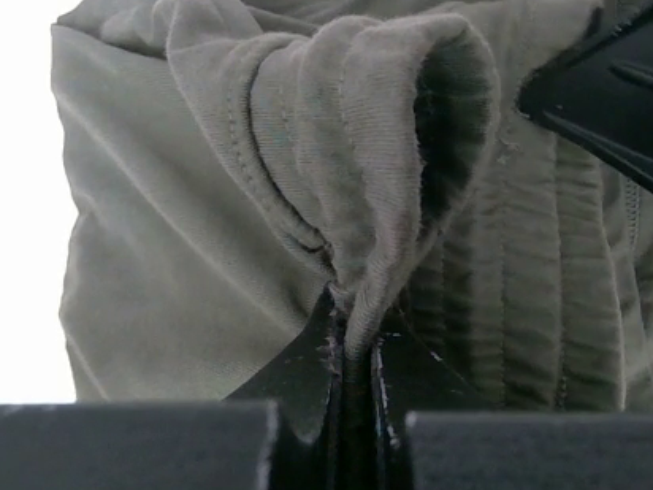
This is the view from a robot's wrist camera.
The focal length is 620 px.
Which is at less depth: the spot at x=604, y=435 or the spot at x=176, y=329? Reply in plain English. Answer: The nearer one is the spot at x=604, y=435.
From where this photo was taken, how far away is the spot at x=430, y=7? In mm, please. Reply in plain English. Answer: Maybe 211mm.
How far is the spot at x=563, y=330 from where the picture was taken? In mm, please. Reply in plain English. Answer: About 186mm.
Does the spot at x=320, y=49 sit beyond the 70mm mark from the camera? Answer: Yes.
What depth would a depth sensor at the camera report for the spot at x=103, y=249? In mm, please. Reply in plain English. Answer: Around 228mm.
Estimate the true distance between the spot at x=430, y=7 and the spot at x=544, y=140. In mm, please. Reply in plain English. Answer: 63mm
